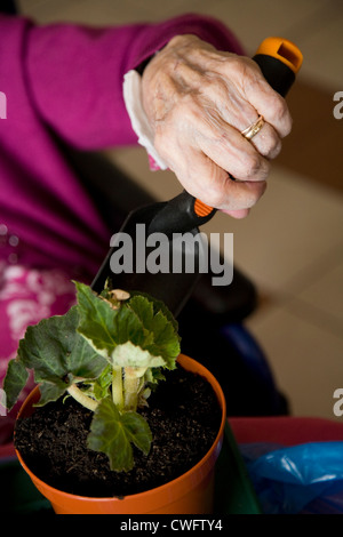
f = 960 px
How far does the terracotta plant pot lie from the point of view of this shot?
Answer: Depth: 25.7 in.
